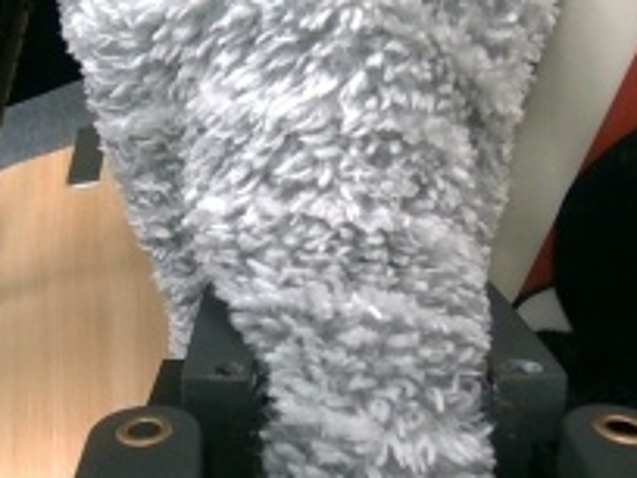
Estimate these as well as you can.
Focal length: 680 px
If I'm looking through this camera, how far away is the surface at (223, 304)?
That's 89 mm.
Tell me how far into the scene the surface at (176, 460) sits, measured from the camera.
The camera is 65 mm from the surface at (176, 460).
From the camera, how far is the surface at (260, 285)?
About 80 mm.
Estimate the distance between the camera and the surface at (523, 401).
77 mm or so.
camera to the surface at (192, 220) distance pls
Approximately 83 mm.
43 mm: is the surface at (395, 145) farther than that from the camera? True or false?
true
